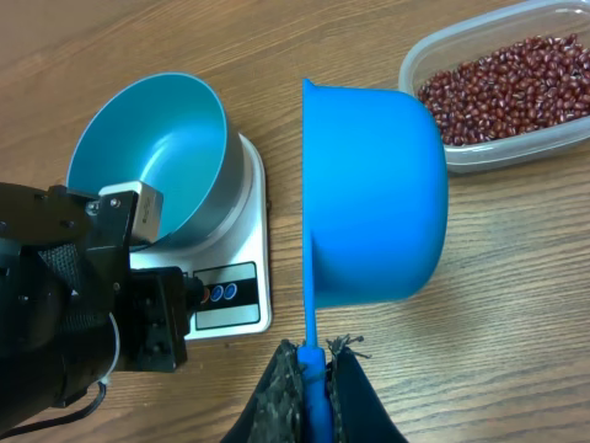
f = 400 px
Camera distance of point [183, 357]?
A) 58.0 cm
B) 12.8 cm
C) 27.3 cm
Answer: C)
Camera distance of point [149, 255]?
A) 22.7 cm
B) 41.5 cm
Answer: B)
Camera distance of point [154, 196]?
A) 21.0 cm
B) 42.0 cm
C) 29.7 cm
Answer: C)
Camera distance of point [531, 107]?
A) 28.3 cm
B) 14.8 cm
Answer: A)
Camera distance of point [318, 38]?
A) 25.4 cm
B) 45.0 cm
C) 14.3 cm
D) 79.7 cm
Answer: B)
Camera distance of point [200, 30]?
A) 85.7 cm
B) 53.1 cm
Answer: B)
